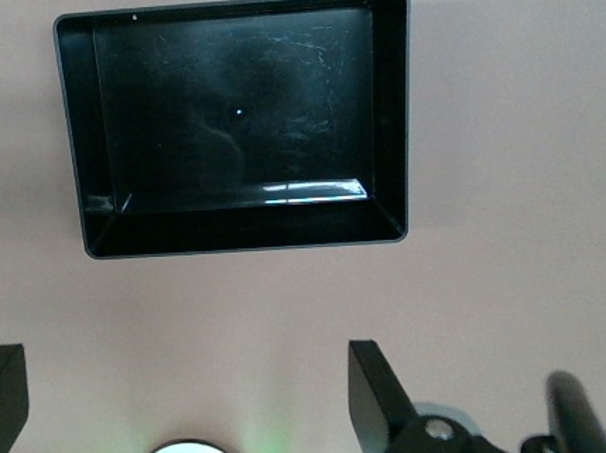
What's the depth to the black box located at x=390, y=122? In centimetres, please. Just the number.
55.6

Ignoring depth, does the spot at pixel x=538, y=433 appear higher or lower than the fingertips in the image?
lower

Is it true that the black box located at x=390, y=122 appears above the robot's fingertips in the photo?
yes

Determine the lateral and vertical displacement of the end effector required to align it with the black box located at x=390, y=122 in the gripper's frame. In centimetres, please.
18.4 to the right, 4.4 up

